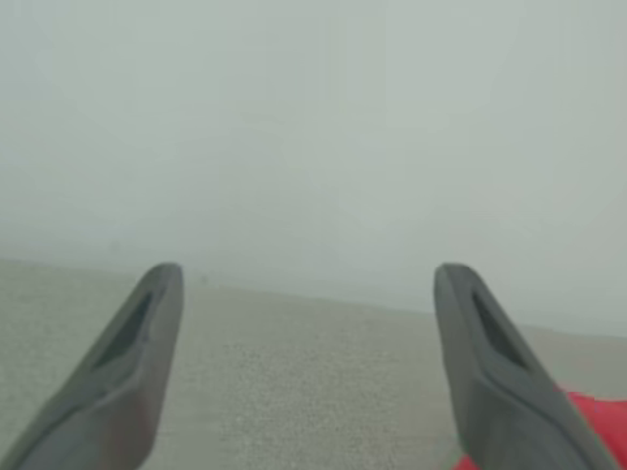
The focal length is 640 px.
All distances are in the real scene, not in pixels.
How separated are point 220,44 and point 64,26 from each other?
11.9cm

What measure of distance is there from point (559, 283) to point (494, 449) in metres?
0.700

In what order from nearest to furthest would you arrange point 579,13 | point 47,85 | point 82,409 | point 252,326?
point 82,409 → point 252,326 → point 47,85 → point 579,13

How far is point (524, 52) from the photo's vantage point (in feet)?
1.911

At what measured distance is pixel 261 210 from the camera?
0.590m

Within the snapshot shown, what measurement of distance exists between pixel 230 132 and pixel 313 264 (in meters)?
0.164

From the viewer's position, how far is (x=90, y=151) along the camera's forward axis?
1.719 ft

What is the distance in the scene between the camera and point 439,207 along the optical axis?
63.9cm

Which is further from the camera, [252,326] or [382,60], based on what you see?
[382,60]

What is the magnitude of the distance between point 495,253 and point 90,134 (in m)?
0.426

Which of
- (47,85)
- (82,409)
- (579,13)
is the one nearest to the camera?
(82,409)

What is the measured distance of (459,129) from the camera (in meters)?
0.603

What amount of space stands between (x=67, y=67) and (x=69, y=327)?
0.791ft

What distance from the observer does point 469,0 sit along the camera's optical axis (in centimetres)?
54.6

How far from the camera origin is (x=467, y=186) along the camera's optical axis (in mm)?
637

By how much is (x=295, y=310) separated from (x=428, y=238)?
0.262 metres

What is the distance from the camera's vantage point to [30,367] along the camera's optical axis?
300mm

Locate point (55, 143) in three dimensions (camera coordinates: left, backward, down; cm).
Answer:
(21.2, -51.3, -7.4)

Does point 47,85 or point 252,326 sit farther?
point 47,85

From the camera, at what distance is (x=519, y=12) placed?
562mm

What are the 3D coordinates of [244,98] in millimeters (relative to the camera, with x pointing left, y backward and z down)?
(59, -535, -116)

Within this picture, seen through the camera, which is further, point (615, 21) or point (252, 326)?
point (615, 21)

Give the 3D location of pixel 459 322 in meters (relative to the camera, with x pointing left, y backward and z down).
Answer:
(-0.020, -0.091, 0.012)
